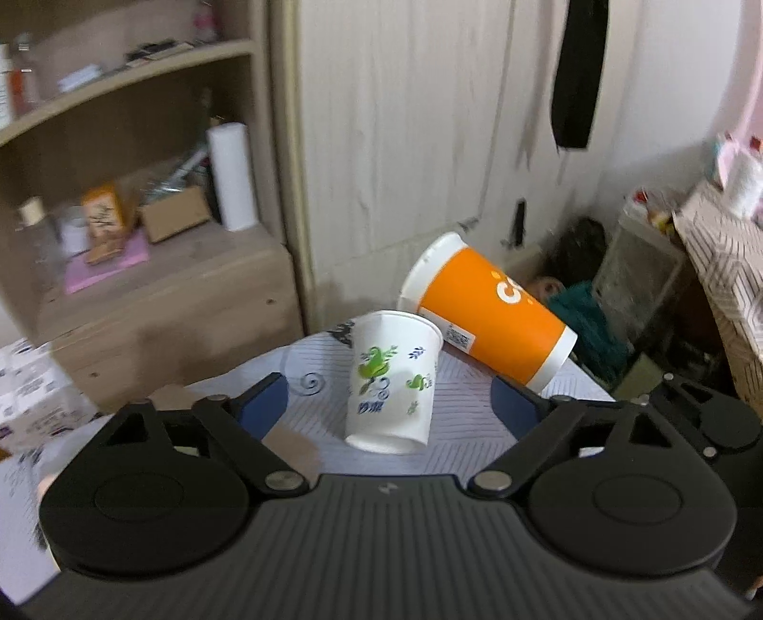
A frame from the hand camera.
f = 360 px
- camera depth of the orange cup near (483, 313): 259 mm
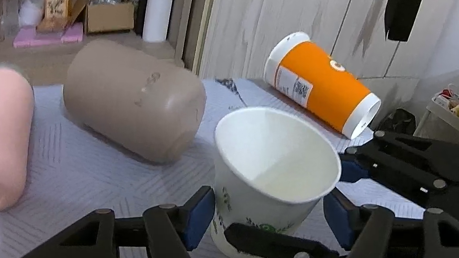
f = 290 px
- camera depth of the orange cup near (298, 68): 344 mm
